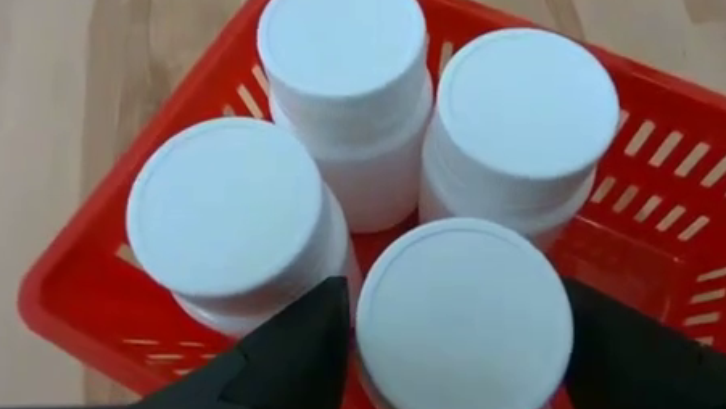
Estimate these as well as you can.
> If the gripper were to line up with the red basket seen at x=720, y=235, would it shift left or right?
Right.
> gripper pushed 5cm where it points... still short of the red basket seen at x=720, y=235?
Nope.
